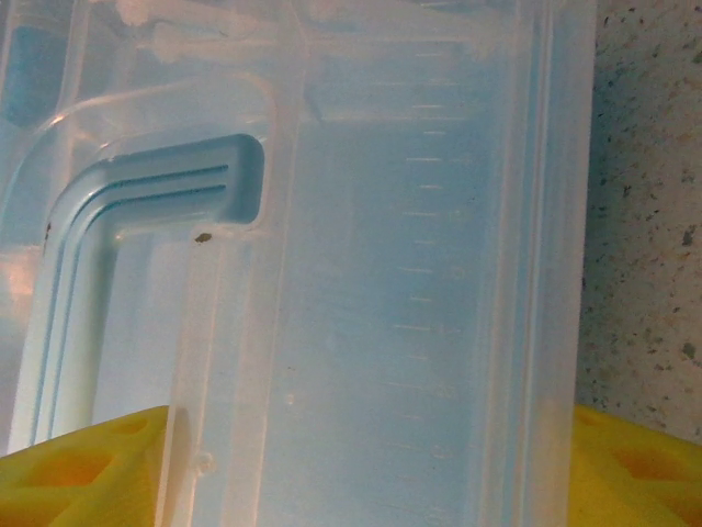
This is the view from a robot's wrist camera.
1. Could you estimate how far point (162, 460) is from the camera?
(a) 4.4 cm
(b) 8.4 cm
(b)
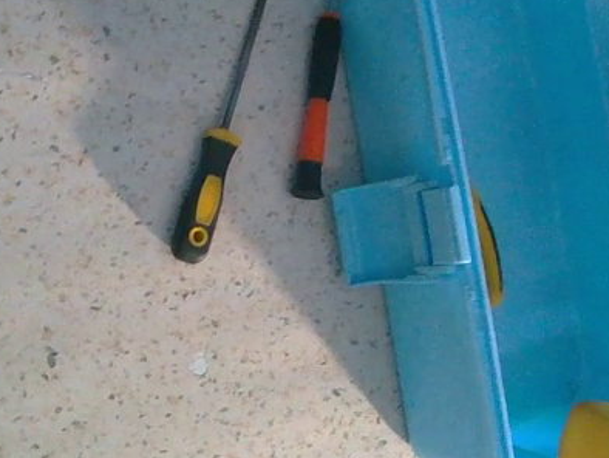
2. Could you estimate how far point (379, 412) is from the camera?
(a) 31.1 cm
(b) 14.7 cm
(a)
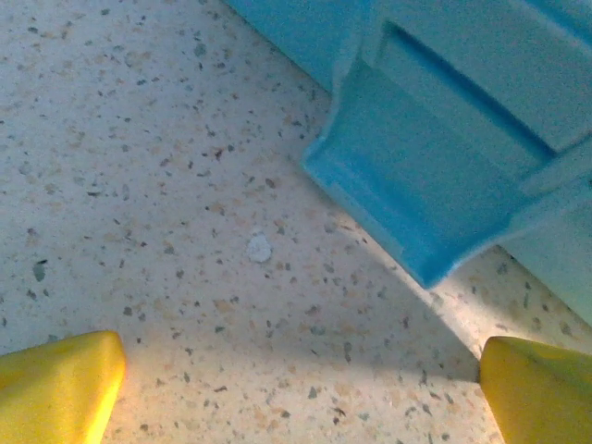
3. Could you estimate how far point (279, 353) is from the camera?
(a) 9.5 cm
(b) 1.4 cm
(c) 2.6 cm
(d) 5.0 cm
(a)
